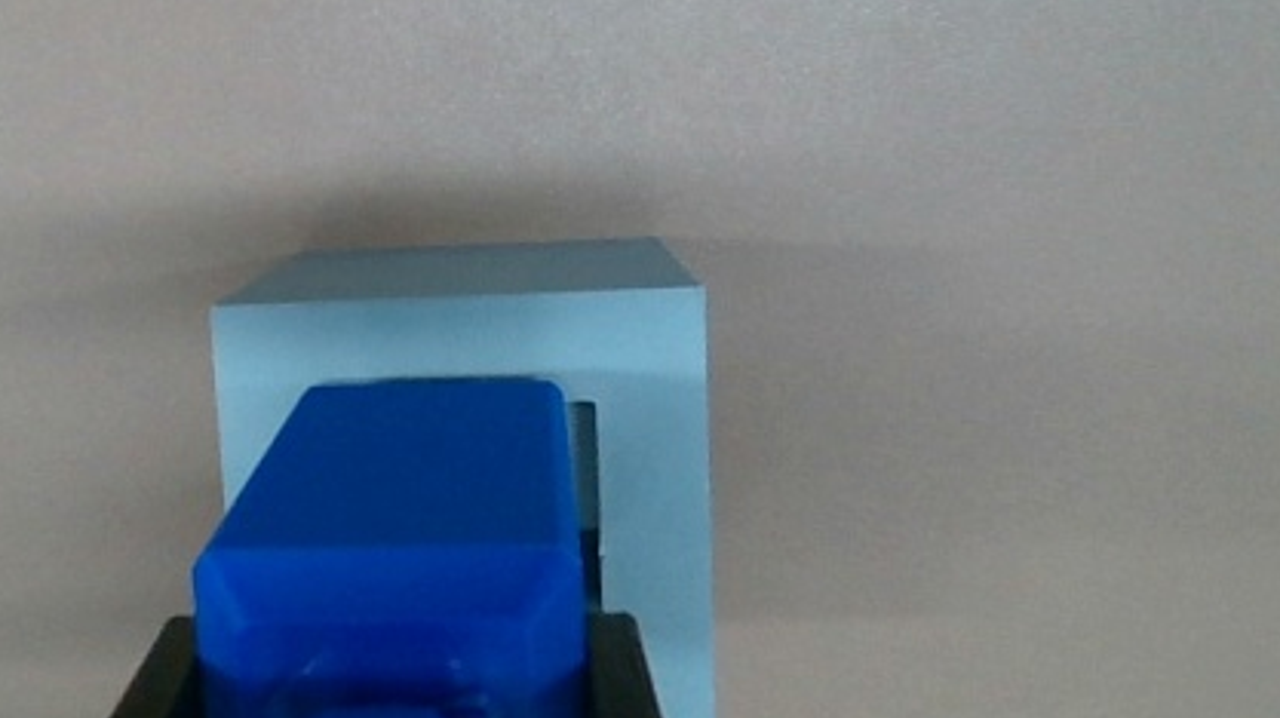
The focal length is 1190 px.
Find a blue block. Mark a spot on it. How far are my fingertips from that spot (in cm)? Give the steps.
Where the fingertips would meet: pixel (409, 644), depth ≈ 15.5 cm
Blue block: pixel (391, 581), depth ≈ 14.2 cm
Forward = object depth - fingertip depth = 14.2 - 15.5 = -1.3 cm
Right of the fingertips ≈ -0.1 cm
Down from the fingertips ≈ -1.2 cm
Total distance = √(forward² + right² + down²) = √((-1.3)² + (-0.1)² + (-1.2)²) = 1.8 cm
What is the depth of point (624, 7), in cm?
28.3
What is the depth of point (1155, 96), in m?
0.282
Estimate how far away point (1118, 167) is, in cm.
28.4
